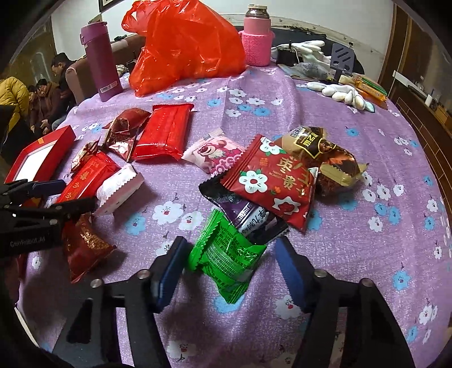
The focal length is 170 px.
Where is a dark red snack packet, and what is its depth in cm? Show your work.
Location: (267, 177)
Edges: (239, 159), (311, 200)
Size in the image = √((311 − 239)² + (200 − 159)²) = 83 px
Actual size ≈ 6.1 cm
Distance = focal length × actual size ÷ size in the image = 170 × 6.1 ÷ 83 = 12.5 cm
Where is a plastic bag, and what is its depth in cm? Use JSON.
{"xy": [217, 54], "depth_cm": 26.3}
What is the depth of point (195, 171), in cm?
16.6
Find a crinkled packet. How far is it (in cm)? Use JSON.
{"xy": [222, 252], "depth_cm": 10.9}
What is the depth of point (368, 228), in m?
0.127
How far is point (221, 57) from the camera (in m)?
0.268
